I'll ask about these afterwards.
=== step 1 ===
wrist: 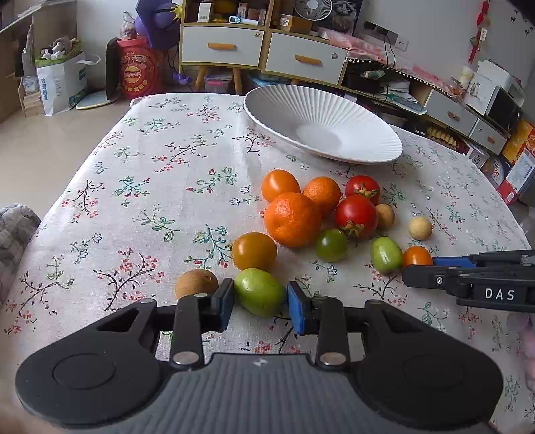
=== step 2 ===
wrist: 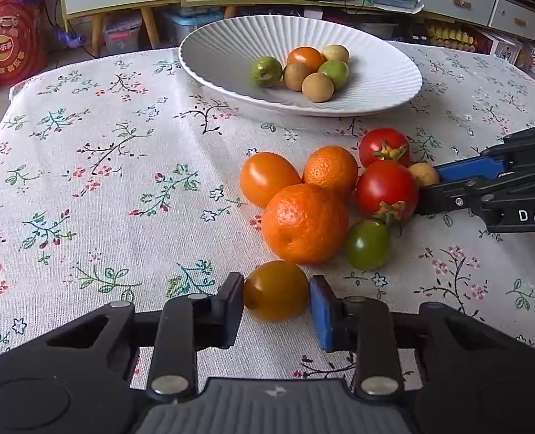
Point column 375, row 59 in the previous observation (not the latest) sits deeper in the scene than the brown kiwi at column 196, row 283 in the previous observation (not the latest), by 74.3cm.
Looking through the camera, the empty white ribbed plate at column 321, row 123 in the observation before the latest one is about 33.1cm away.
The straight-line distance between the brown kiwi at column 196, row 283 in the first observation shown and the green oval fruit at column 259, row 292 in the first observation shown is 3.8cm.
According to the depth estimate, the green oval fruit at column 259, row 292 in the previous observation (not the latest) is 13.9cm from the camera.
